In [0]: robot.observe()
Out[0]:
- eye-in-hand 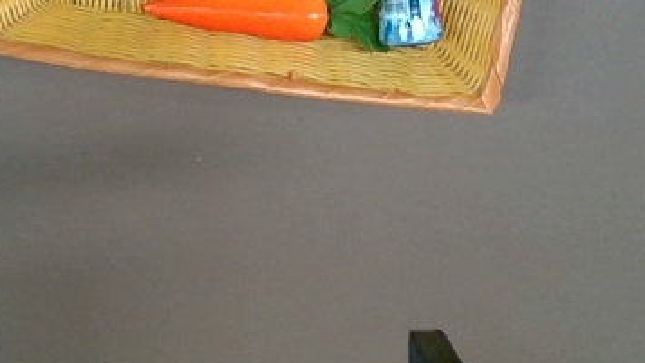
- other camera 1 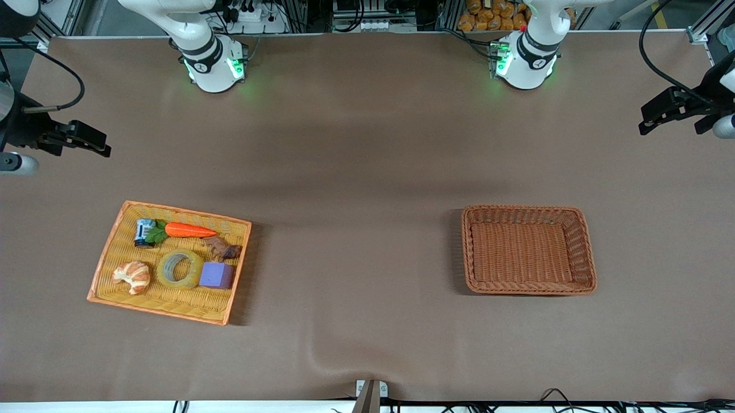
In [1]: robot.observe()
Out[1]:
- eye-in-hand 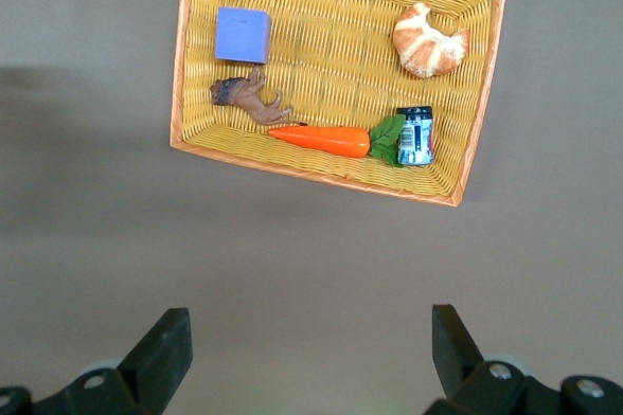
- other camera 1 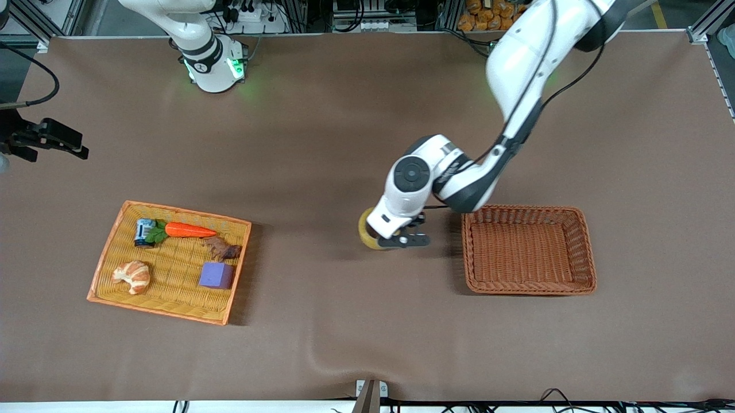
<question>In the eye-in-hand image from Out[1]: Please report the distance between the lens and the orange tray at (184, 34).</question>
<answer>Around 50.2 centimeters</answer>
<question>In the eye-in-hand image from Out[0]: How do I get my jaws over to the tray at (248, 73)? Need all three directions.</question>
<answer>Right: 1.2 centimeters, up: 3.0 centimeters, forward: 36.3 centimeters</answer>
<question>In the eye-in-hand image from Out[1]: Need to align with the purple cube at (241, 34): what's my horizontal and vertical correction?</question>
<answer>Left: 10.9 centimeters, up: 17.8 centimeters</answer>
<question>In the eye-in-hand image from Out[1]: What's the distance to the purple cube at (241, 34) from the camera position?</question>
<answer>Around 50.7 centimeters</answer>
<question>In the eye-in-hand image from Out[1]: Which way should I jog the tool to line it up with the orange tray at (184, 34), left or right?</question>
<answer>Left</answer>
